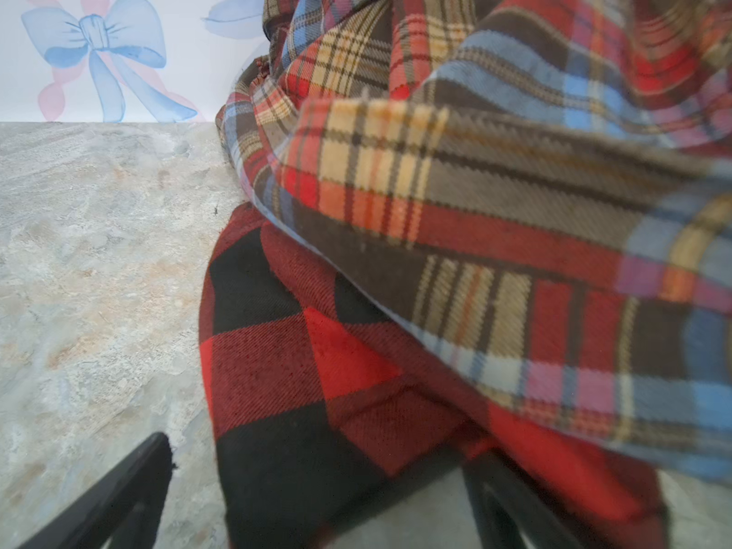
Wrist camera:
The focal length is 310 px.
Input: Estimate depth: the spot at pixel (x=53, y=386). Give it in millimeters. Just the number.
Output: 149
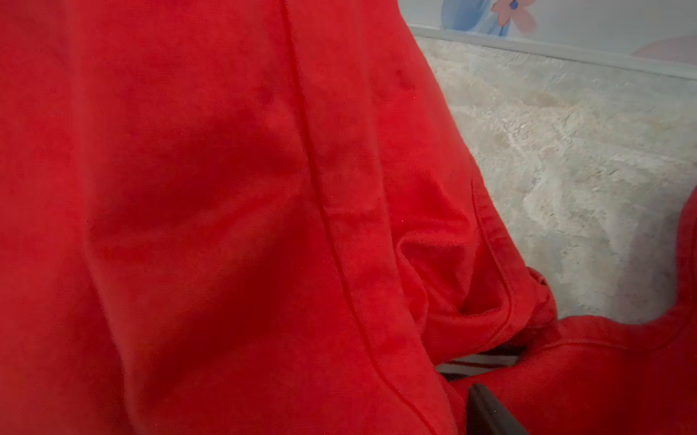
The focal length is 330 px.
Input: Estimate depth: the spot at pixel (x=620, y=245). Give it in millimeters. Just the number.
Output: 186
